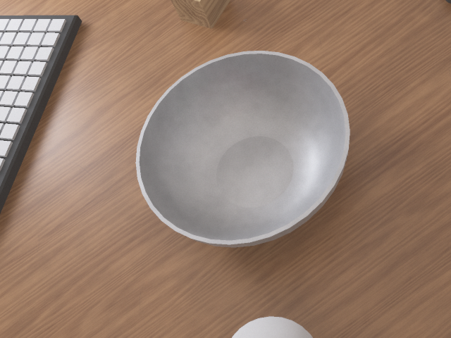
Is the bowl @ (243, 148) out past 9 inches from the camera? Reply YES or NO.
YES
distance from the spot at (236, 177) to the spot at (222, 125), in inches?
2.0 inches
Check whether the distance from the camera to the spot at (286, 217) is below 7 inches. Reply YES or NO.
NO
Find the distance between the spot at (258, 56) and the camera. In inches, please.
18.2 inches
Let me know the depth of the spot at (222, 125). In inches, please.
19.5 inches
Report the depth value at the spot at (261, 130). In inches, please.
19.3 inches
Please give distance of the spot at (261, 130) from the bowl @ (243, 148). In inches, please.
0.9 inches
